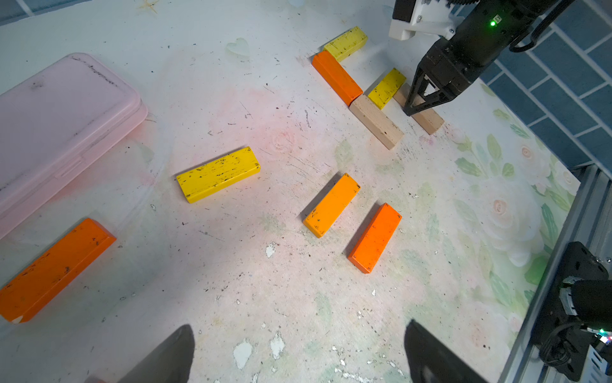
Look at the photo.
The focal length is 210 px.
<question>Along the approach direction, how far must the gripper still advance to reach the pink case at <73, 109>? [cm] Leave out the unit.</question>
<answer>16.9</answer>
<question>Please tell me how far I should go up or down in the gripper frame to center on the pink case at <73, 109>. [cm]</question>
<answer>7.0 up</answer>
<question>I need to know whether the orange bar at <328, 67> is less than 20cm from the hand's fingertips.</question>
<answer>No</answer>
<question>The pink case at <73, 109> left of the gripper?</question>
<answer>Yes</answer>
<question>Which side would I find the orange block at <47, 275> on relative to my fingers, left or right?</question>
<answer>left</answer>
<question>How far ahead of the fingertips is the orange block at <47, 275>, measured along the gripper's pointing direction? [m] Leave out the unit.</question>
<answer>0.079</answer>
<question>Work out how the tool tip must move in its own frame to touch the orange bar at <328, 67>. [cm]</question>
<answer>4.4 to the right / 11.4 up / 31.2 forward</answer>
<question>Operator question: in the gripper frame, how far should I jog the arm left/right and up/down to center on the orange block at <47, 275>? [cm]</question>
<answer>22.2 to the left / 4.9 down</answer>
